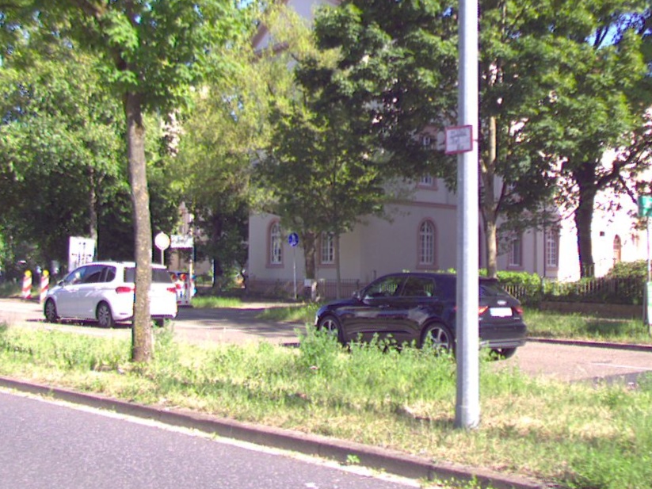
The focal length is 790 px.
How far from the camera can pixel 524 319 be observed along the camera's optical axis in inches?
471

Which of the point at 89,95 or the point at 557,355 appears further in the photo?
the point at 89,95

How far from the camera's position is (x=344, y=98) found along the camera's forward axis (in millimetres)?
21018

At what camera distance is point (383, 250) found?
36336mm

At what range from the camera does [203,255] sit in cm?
4981

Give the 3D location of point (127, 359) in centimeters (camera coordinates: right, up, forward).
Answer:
(-233, -132, 940)

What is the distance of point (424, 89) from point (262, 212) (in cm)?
1637

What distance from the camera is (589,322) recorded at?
19551mm

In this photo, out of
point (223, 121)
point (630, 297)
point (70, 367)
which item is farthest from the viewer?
point (223, 121)

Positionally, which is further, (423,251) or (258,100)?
(423,251)

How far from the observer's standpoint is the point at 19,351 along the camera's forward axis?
1129 cm

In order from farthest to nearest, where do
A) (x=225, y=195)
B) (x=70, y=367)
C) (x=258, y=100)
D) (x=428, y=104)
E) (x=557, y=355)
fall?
(x=225, y=195), (x=258, y=100), (x=428, y=104), (x=557, y=355), (x=70, y=367)

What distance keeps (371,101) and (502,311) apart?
32.7 feet

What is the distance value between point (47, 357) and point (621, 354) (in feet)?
33.8

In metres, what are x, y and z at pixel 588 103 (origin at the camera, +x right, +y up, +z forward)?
(6.60, 3.44, 19.70)

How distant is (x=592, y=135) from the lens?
746 inches

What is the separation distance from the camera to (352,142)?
23200 mm

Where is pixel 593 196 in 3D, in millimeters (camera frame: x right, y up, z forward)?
(10368, 1807, 30285)

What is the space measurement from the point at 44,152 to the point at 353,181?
19.5 meters

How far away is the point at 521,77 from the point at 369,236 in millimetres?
17691

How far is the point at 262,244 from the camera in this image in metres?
41.0

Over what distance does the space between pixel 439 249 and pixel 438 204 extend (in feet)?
6.94

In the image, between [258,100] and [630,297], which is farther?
[258,100]
